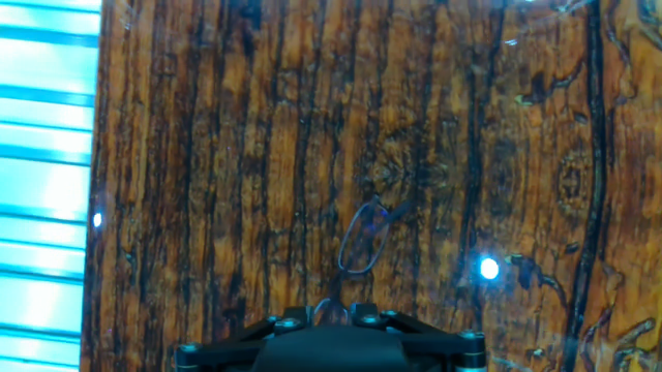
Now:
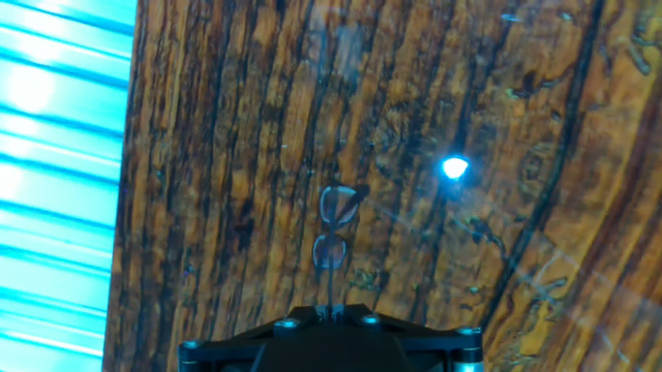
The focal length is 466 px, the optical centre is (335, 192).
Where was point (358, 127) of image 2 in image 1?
[353, 165]
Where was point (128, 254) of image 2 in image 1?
[98, 365]
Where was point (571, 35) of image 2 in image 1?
[572, 27]
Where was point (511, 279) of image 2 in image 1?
[581, 331]
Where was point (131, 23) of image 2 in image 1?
[92, 92]
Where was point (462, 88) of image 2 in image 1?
[464, 103]
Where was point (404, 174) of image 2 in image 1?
[418, 212]
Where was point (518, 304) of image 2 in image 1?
[600, 364]
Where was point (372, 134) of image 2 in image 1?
[371, 171]
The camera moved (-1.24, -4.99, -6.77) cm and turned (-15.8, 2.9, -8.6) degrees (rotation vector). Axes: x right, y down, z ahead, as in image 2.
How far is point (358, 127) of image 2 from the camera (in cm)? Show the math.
Match in image 1: (353, 165)
Lens distortion: small
Corrected for the turn = (353, 165) rotated by (15.8, -2.9, 8.6) degrees = (344, 32)
Shift in y = 32 - 127 = -95 px
Pixels from centre = 32 - 192 = -160 px
Depth = (focal length · move down - pixels from centre · move ahead) / shift = (466 · (-4.99) - (-160) · (-6.77)) / (-95) = (-2325.34 - 1083.2) / (-95) = -3408.54 / (-95) = 35.9 cm
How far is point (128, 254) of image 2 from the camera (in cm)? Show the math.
Match in image 1: (98, 365)
Lens distortion: small
Corrected for the turn = (98, 365) rotated by (15.8, -2.9, 8.6) degrees = (67, 195)
Shift in x = 67 - 128 = -61 px
Pixels from centre = 67 - 335 = -268 px
Depth = (focal length · move right - pixels from centre · move ahead) / shift = (466 · (-1.24) - (-268) · (-6.77)) / (-61) = (-577.84 - 1814.36) / (-61) = -2392.2 / (-61) = 39.2 cm
